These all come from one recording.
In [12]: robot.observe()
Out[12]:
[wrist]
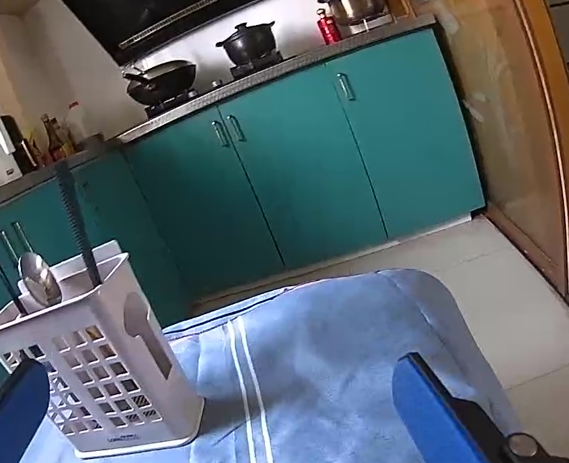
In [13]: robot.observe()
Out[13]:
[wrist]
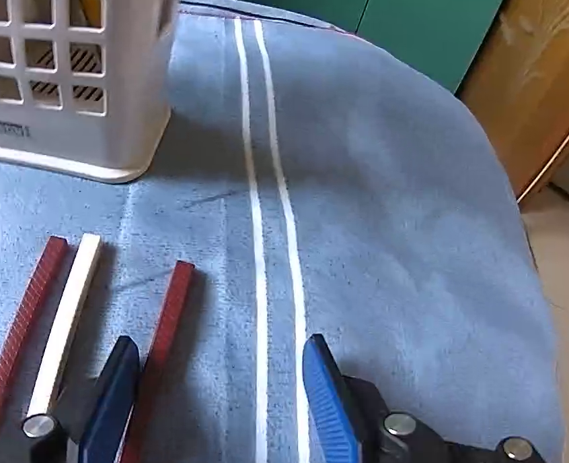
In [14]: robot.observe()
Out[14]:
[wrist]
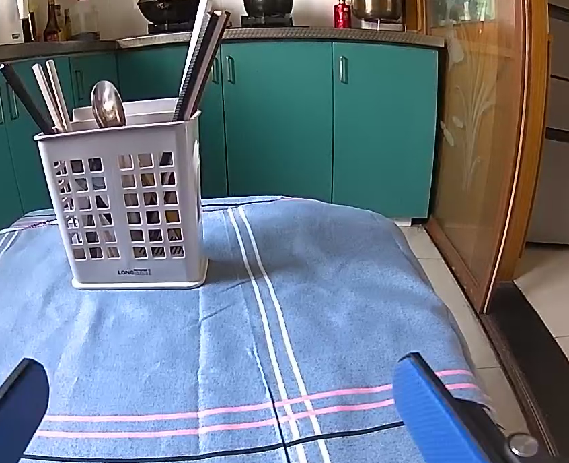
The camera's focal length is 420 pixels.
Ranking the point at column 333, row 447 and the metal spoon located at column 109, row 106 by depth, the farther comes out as the metal spoon located at column 109, row 106.
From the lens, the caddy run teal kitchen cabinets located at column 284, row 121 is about 156 cm away.
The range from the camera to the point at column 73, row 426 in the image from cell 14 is 22 cm.
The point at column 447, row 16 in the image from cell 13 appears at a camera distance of 117 cm.
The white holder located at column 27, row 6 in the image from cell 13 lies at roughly 10 cm from the camera.
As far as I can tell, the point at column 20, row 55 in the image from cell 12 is 167 cm from the camera.
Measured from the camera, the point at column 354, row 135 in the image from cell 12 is 145 cm away.
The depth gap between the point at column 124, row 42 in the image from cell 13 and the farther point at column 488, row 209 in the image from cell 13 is 11 cm.
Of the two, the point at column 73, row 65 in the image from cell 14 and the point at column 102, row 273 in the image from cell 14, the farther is the point at column 73, row 65 in the image from cell 14.
